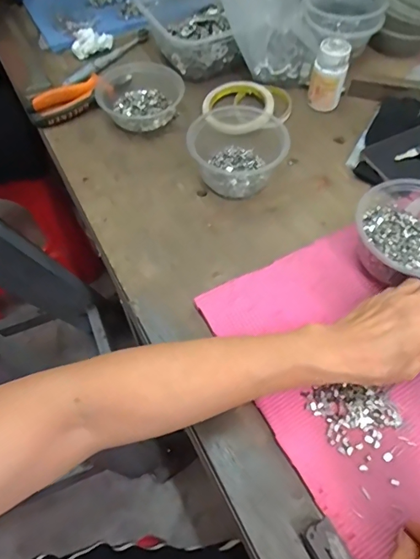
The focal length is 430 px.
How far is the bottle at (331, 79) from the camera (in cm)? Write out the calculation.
Edges: (338, 38), (319, 111)
Real span ~ 10.0 cm
Apparent span = sqrt((338 - 319)**2 + (111 - 38)**2) = 75 px
Depth = focal length * real span / apparent span = 430 * 10.0 / 75 = 57.3 cm
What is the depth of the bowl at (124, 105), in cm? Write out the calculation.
Edges: (94, 94), (184, 94)
Real span ~ 12.1 cm
Apparent span = 184 - 94 = 90 px
Depth = focal length * real span / apparent span = 430 * 12.1 / 90 = 57.8 cm
